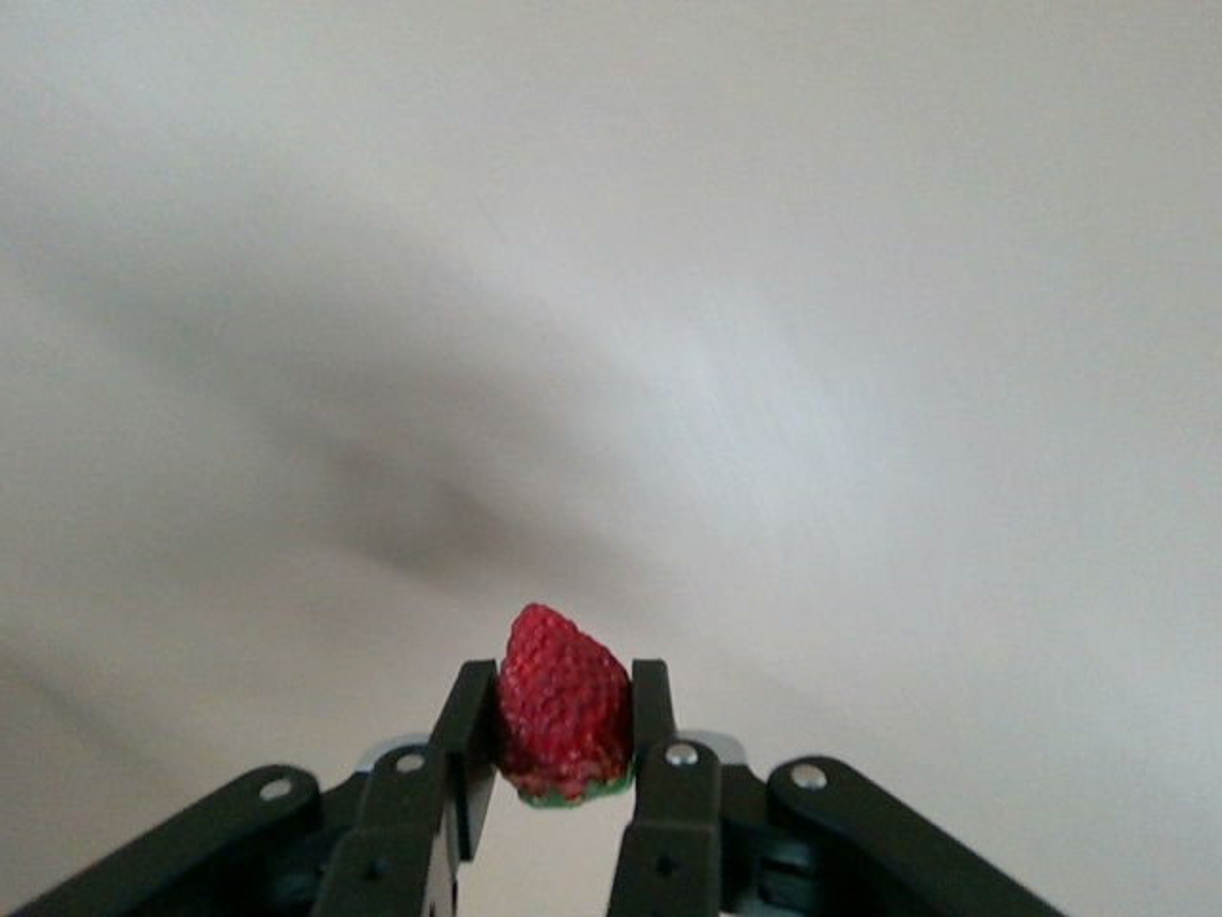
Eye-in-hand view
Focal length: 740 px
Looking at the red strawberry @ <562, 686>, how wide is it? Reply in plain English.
About 2.4 cm across.

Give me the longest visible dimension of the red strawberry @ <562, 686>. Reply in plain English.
3.4 cm.

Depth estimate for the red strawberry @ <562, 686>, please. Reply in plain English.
That's 13.6 cm.

